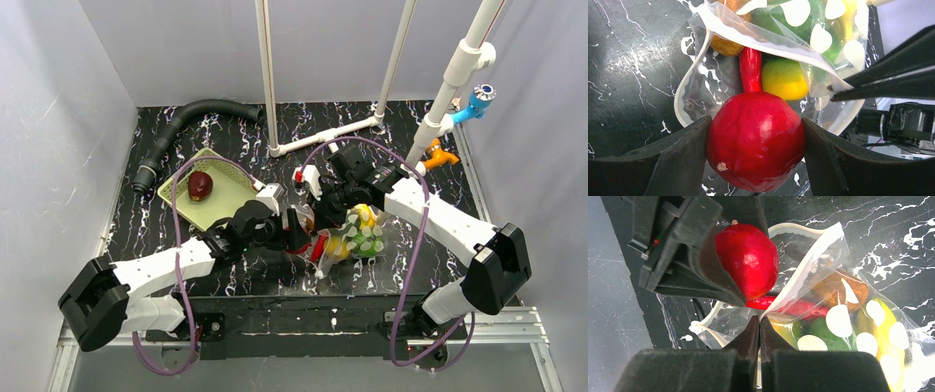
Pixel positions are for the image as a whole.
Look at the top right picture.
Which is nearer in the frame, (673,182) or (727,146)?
(673,182)

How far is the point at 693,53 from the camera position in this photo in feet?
0.694

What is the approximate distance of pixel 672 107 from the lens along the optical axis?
20.1cm

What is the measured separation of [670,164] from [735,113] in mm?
45

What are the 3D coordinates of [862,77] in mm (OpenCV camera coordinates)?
(62, -13, 105)

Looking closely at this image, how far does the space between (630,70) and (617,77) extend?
0.013 m

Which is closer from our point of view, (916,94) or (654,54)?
(916,94)

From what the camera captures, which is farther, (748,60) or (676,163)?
(748,60)

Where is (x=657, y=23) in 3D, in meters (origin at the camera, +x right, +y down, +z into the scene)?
(-0.109, -0.083, 0.189)

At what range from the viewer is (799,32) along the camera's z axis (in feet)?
0.496

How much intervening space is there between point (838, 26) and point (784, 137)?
13.4 cm

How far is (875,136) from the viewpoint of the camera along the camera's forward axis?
0.395m

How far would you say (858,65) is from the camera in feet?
0.552

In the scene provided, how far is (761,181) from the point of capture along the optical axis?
0.104 metres

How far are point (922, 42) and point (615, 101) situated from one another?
235mm

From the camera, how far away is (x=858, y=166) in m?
0.062

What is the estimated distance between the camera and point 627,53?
0.576ft
